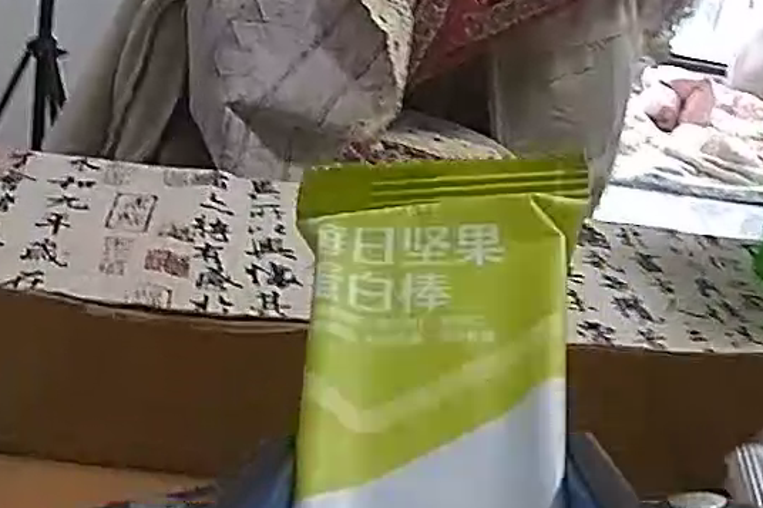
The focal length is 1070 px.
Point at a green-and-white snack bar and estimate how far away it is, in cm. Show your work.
Location: (434, 460)
Edges: (295, 456), (565, 454)
Size in the image = sqrt((565 - 295)**2 + (456 - 454)**2) = 270 px
Actual size ~ 3.6 cm
Distance = focal length * actual size / size in the image = 1070 * 3.6 / 270 = 14.3 cm
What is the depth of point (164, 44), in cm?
110.4
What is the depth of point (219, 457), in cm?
36.4
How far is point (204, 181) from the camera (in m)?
0.60
